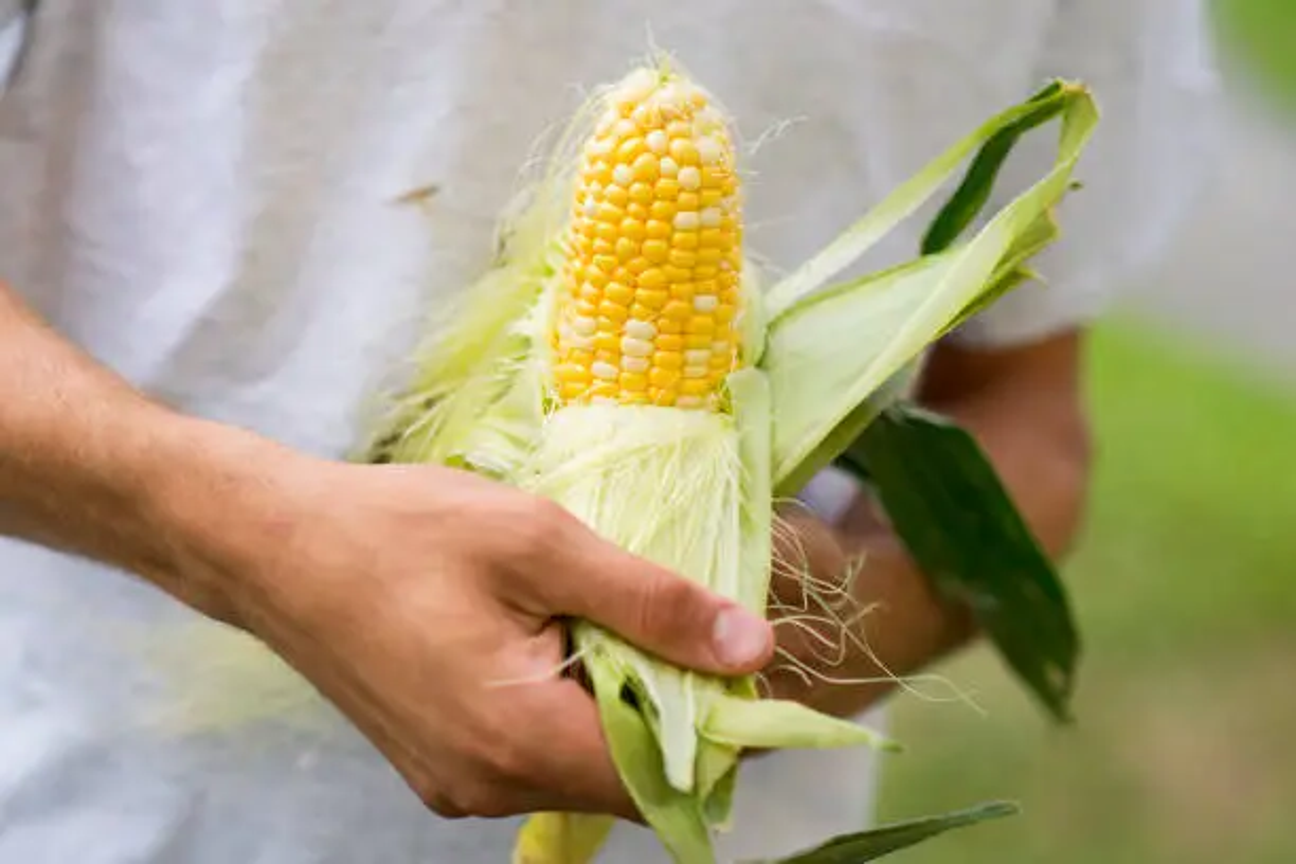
- Please work out how wide the corn cob seen at (651,255) is.
(A) 5 centimetres (B) 7 centimetres (C) 11 centimetres (D) 3 centimetres
- (A) 5 centimetres
- camera to the green husk leaf seen at (898,310) distance pls
(A) 73 centimetres (B) 42 centimetres
- (A) 73 centimetres
- Where along the depth axis is the corn cob seen at (651,255), counting from the camera?
(A) 114 centimetres (B) 42 centimetres (C) 69 centimetres
- (C) 69 centimetres
